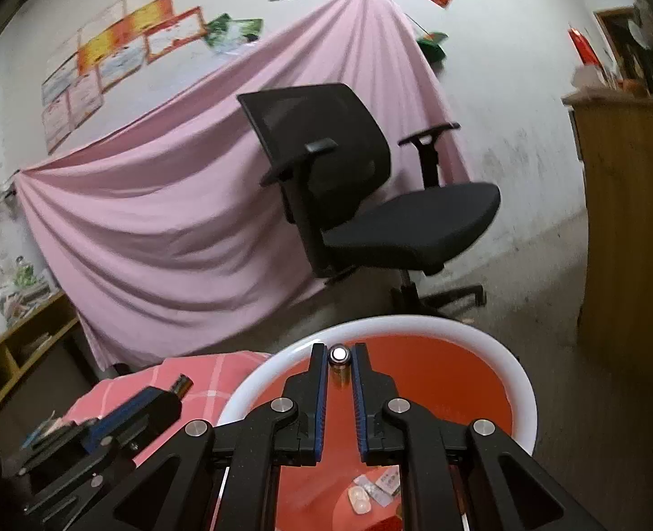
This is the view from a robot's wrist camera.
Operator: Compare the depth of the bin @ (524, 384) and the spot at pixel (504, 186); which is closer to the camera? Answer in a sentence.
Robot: I'd say the bin @ (524, 384).
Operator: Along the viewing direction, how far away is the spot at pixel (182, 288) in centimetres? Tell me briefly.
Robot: 95.0 cm or so.
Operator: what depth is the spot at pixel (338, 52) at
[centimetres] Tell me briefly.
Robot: Looks like 86.0 cm.
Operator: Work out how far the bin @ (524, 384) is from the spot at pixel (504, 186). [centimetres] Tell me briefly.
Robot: Straight line: 134.4 cm.
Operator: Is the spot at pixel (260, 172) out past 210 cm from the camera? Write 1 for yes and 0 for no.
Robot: 0
